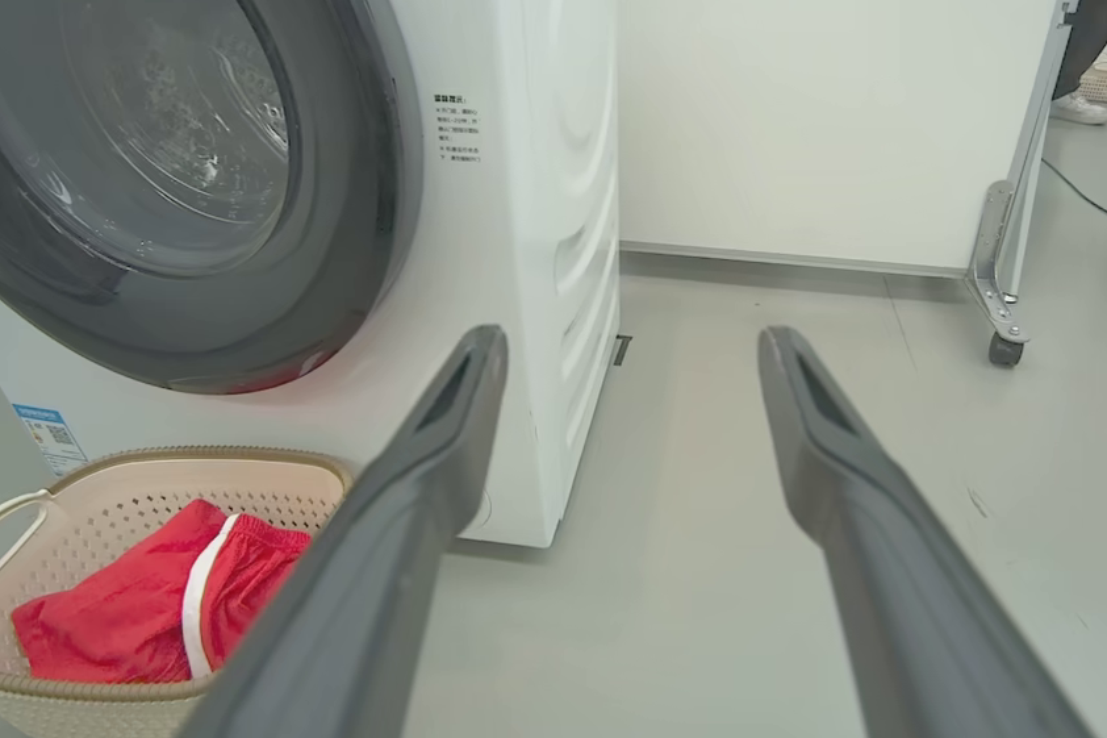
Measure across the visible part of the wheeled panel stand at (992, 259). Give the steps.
Actual size: about 24.5 cm
Edge pixels: (987, 194), (1002, 365)
Size in pixels = sqrt((1002 - 987)^2 + (365 - 194)^2) = 172 px
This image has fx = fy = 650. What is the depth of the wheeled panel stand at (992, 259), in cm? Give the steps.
Distance from the camera = focal length * actual size / size in pixels = 650 * 24.5 / 172 = 92.6 cm
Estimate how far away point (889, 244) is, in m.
0.99
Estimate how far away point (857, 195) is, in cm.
95.9
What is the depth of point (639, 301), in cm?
108.9
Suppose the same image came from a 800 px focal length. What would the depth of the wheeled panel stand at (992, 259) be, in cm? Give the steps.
Distance from the camera = focal length * actual size / size in pixels = 800 * 24.5 / 172 = 114.0 cm
